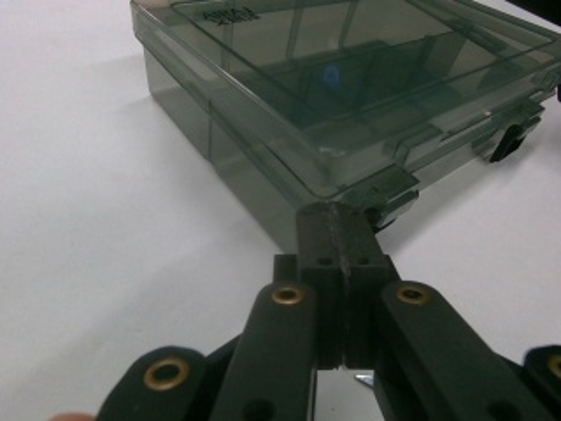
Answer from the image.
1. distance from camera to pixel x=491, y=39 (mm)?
about 230 mm
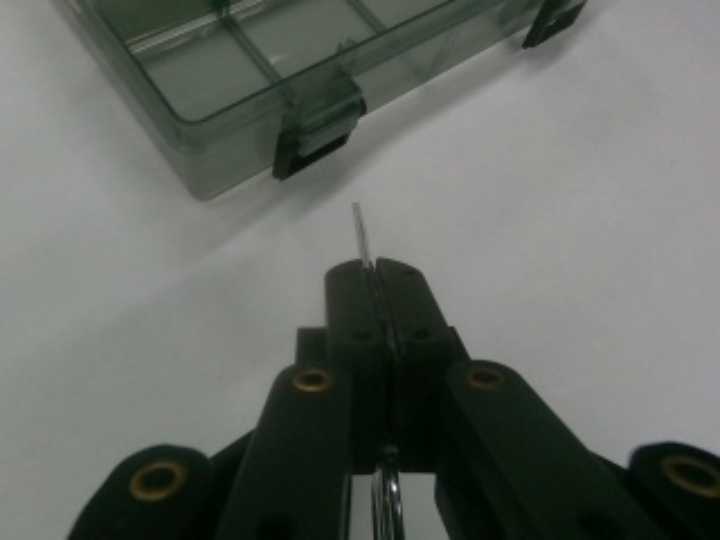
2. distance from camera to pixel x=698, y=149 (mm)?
about 208 mm
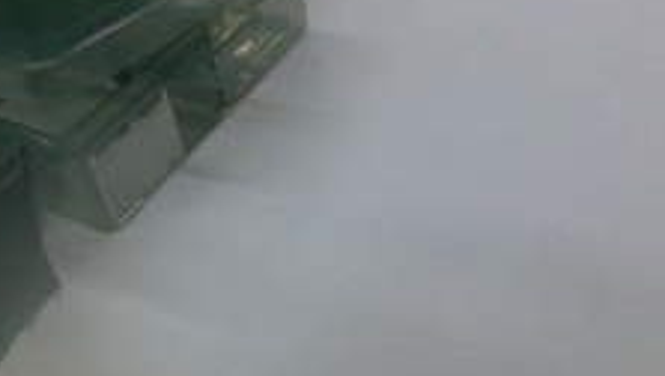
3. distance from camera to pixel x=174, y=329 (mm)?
about 173 mm
